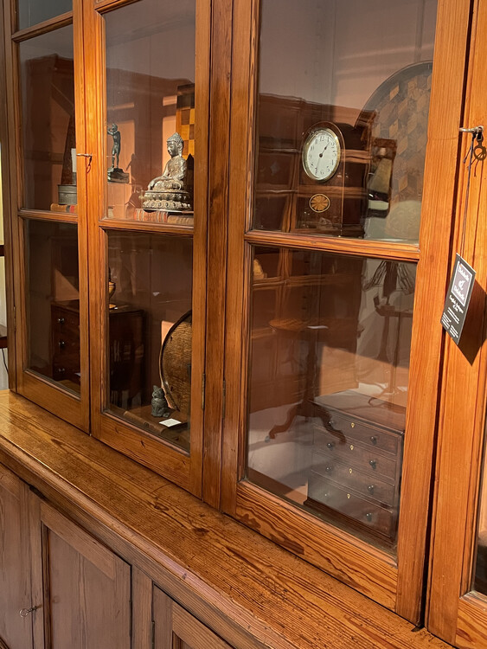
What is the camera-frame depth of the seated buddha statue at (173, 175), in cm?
133.5
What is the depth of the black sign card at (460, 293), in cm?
79.2
